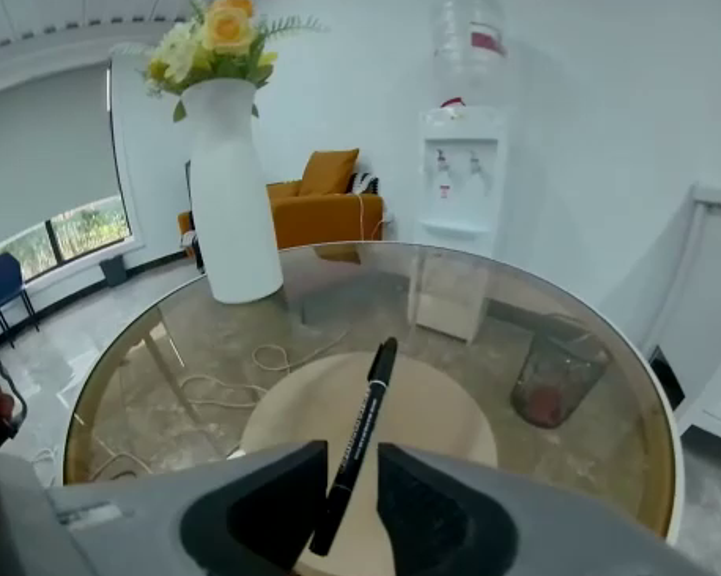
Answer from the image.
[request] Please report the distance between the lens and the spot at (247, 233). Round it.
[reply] approx. 24 cm
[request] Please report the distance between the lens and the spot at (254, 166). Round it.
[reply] approx. 23 cm
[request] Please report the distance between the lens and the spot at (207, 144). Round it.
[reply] approx. 20 cm
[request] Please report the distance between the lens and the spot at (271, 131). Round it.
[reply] approx. 172 cm
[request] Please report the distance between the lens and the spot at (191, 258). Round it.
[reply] approx. 254 cm
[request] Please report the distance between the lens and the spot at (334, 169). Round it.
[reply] approx. 128 cm
